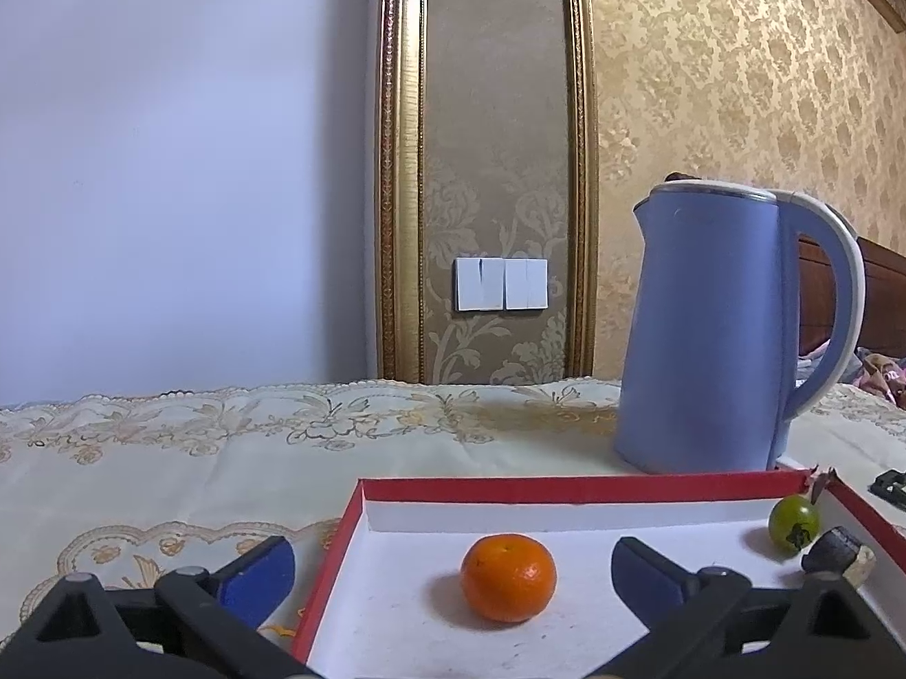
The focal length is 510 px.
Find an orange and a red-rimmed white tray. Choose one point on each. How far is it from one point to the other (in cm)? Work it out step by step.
Orange: pixel (509, 573), depth ≈ 21.8 cm
Red-rimmed white tray: pixel (386, 614), depth ≈ 23.4 cm
Difference in the image plane ≈ 6.3 cm
Depth difference = 23.4 - 21.8 = 1.6 cm
Straight-line distance = √(difference in the image plane² + depth difference²) = √(6.3² + 1.6²) = 6.5 cm
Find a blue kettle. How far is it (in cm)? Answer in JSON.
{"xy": [711, 400], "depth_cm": 34.4}
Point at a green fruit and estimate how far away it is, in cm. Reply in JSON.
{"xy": [795, 521], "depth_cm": 25.2}
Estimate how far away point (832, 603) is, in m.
0.072
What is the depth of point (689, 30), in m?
0.893
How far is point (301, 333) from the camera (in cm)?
86.5
